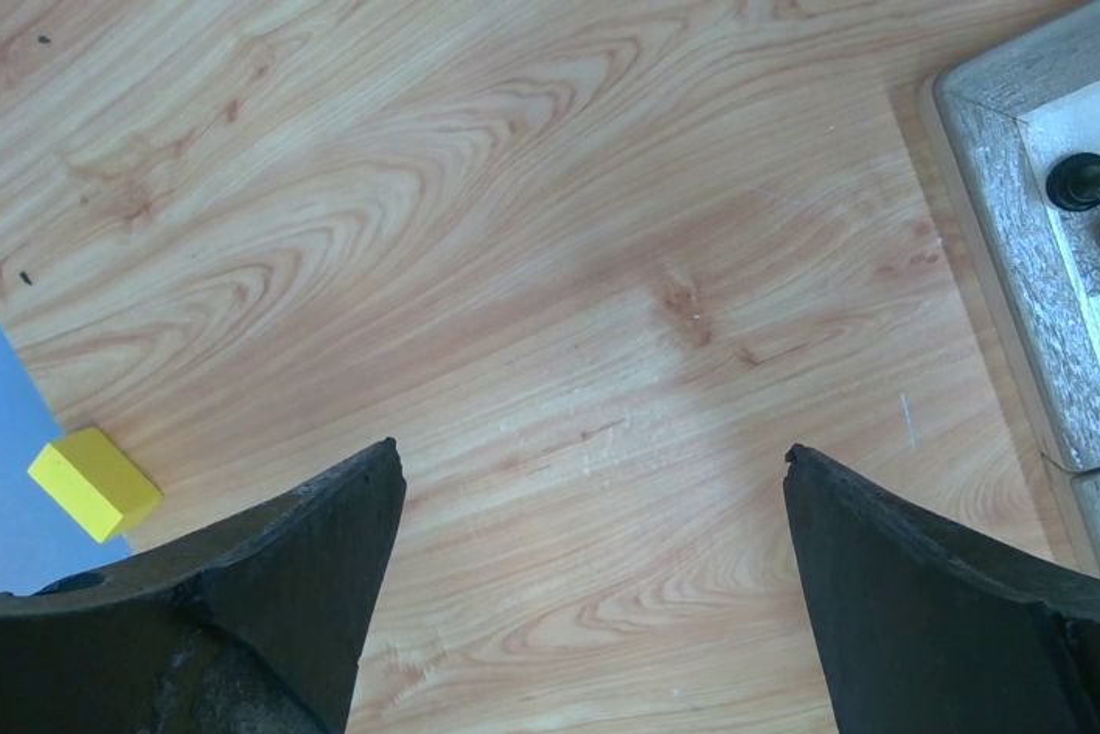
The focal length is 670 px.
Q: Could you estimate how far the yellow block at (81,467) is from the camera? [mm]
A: Around 320 mm
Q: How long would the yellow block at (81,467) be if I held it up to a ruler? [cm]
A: Around 5.3 cm
